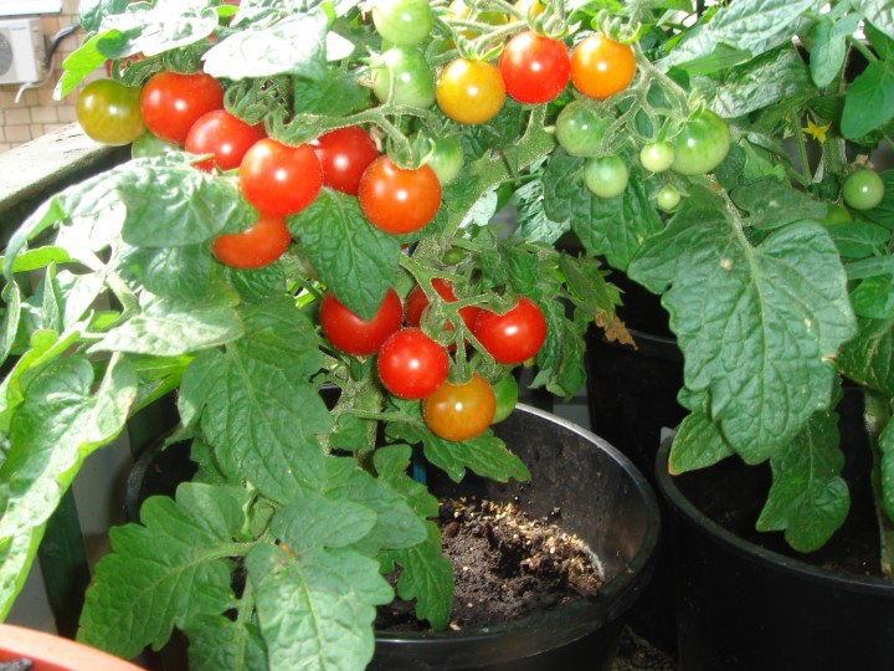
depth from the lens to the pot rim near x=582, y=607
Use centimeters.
50.8 centimeters.
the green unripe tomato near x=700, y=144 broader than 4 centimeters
No.
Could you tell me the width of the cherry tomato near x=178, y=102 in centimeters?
2.6 centimeters.
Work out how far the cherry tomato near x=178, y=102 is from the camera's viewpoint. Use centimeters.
44.5 centimeters.
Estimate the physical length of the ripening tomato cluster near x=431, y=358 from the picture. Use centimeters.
7.6 centimeters.
